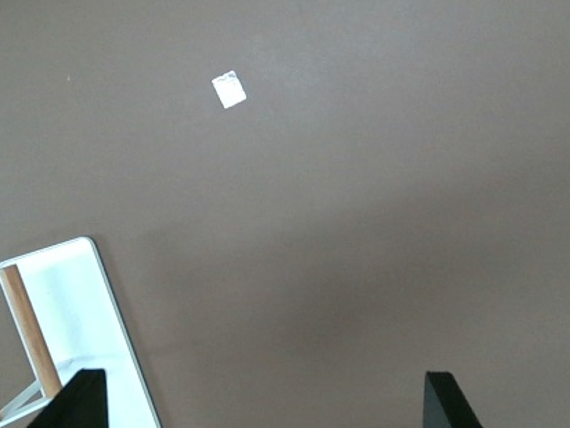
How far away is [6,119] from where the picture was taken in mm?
539

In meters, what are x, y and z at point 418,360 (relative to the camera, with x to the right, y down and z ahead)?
(0.133, 0.145, 0.539)

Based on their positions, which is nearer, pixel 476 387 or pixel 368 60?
pixel 368 60

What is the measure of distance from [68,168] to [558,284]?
0.496 m

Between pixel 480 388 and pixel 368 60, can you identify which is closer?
pixel 368 60

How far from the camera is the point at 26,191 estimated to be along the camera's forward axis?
21.59 inches

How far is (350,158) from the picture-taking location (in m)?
0.514

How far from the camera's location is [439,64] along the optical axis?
19.42 inches

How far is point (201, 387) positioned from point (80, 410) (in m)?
0.447

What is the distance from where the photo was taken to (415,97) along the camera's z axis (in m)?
0.500

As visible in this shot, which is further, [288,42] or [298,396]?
[298,396]

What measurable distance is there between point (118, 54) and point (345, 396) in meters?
0.408

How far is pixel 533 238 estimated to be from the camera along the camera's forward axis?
0.510 m

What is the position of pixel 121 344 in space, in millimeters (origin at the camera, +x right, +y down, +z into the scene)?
(-167, 132, 560)

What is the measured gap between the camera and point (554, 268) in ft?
1.682

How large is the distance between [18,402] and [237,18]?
400 millimetres

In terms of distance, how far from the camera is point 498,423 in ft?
1.776

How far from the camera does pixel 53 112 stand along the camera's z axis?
534 millimetres

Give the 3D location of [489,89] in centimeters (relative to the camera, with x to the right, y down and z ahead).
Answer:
(19.3, -11.8, 49.3)

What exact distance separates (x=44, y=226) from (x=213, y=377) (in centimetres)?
23.0

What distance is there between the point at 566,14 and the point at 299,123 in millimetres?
269
